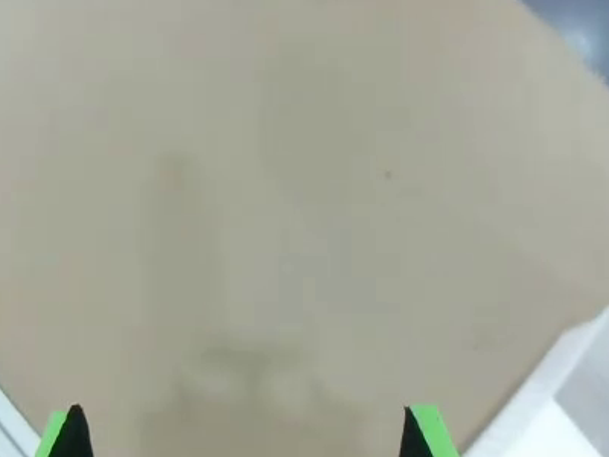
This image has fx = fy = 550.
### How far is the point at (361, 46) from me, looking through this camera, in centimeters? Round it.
About 48 cm

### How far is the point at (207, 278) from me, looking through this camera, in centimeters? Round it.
About 42 cm

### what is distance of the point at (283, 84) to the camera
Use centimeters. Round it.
About 46 cm

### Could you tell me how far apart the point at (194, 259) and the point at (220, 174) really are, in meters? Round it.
About 0.07 m

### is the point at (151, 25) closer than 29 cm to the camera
No

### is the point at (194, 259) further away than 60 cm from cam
No

